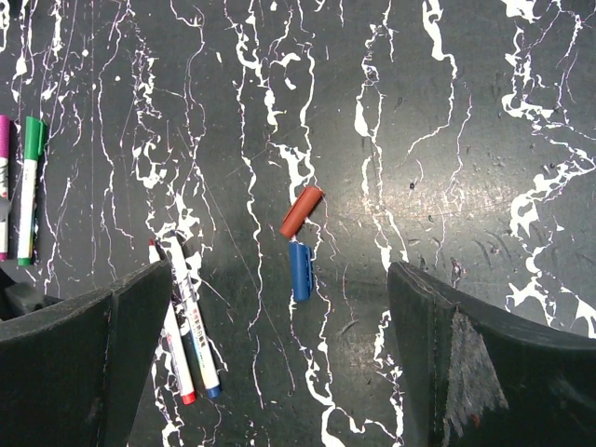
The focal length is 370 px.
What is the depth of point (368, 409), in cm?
25.3
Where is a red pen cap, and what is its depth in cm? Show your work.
Position in the image: (304, 204)
Edges: (283, 234), (316, 188)
Size in the image = sqrt((316 - 283)**2 + (234 - 188)**2) = 57 px
Physical size ~ 4.1 cm
Depth = focal length * physical size / size in the image = 370 * 4.1 / 57 = 26.6 cm
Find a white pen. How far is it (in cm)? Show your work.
Position in the image: (181, 272)
Edges: (172, 236), (215, 397)
Size in the image = sqrt((215 - 172)**2 + (397 - 236)**2) = 167 px
Physical size ~ 13.0 cm
Depth = focal length * physical size / size in the image = 370 * 13.0 / 167 = 28.8 cm
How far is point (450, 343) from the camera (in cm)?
9.2
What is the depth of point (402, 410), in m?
0.247
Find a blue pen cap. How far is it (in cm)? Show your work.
Position in the image: (301, 253)
Edges: (300, 243), (303, 300)
Size in the image = sqrt((303 - 300)**2 + (300 - 243)**2) = 57 px
Physical size ~ 4.0 cm
Depth = focal length * physical size / size in the image = 370 * 4.0 / 57 = 26.0 cm
